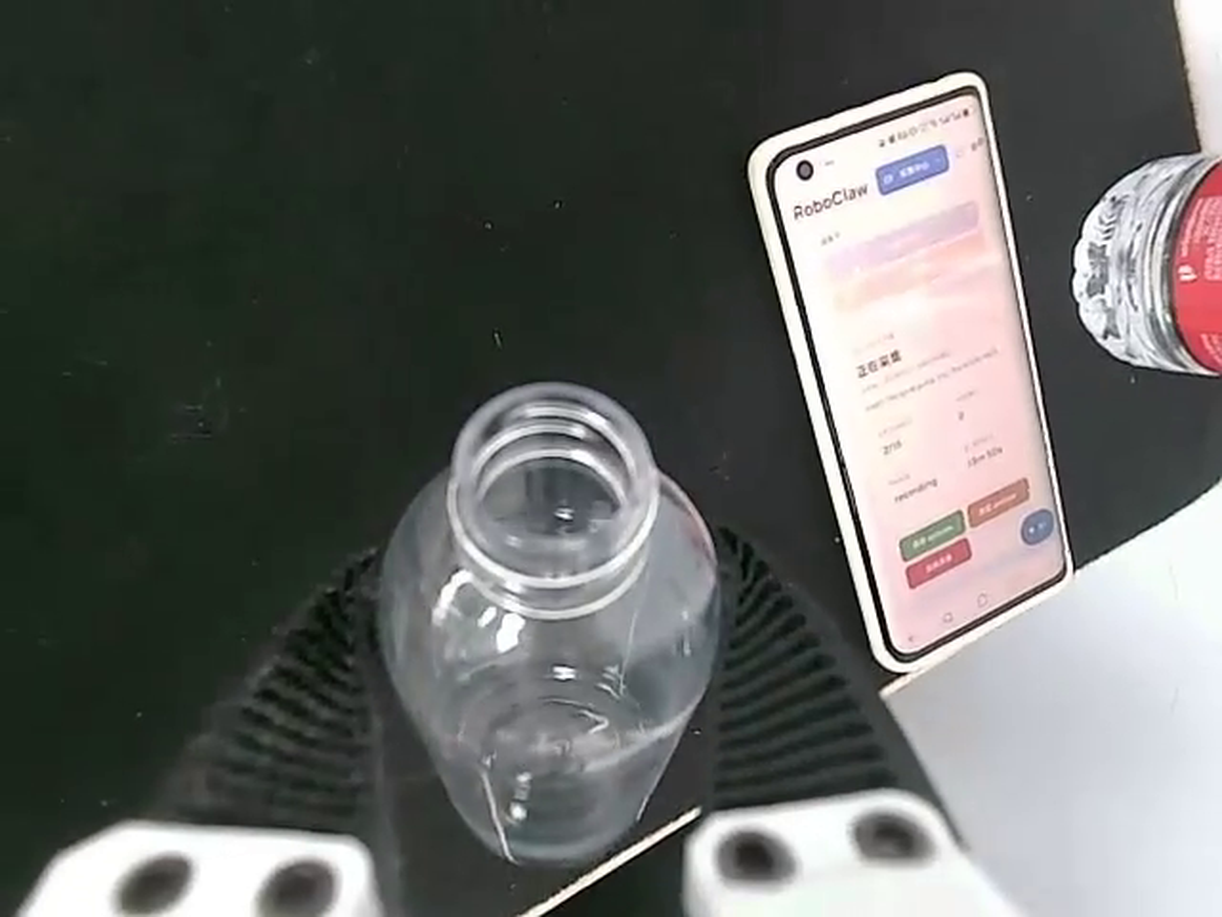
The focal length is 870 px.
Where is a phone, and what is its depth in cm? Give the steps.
Location: (913, 362)
Edges: (860, 107), (994, 621)
Apparent span = √((994 − 860)² + (621 − 107)²) = 531 px
Real span ≈ 15.8 cm
Depth = focal length × real span ÷ apparent span = 870 × 15.8 ÷ 531 = 25.9 cm
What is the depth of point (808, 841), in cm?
7.8
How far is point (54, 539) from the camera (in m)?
0.191
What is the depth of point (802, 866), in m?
0.076
